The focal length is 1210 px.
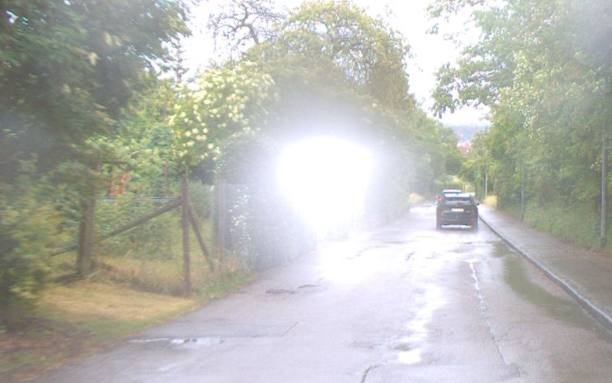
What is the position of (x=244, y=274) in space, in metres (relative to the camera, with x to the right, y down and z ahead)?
(-0.95, 1.24, 19.26)

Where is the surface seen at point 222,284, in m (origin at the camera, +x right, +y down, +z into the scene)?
(-1.18, 1.26, 17.58)

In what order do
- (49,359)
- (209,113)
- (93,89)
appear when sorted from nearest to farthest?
(49,359) → (93,89) → (209,113)

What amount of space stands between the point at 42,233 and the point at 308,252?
18316 mm

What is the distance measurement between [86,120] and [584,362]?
499cm

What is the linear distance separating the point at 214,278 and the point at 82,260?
1998mm

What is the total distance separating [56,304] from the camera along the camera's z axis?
1375cm

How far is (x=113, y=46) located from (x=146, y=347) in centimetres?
272

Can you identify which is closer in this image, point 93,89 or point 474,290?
point 93,89

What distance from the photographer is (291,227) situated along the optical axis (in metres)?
25.5

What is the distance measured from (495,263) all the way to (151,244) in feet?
27.4

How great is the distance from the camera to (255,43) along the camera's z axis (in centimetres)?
5026

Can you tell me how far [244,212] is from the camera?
20592mm

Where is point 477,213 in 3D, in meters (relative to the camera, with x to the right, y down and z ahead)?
(6.99, 0.86, 49.22)

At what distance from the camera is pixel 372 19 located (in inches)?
2094

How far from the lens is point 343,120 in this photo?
3681cm

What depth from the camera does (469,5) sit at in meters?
34.0

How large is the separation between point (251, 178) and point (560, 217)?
66.2 feet

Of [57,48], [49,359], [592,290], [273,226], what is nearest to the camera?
[49,359]

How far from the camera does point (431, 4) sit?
34206 mm

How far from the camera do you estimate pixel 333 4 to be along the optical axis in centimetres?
5323

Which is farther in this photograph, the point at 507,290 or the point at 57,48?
the point at 507,290

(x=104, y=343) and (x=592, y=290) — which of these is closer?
(x=104, y=343)
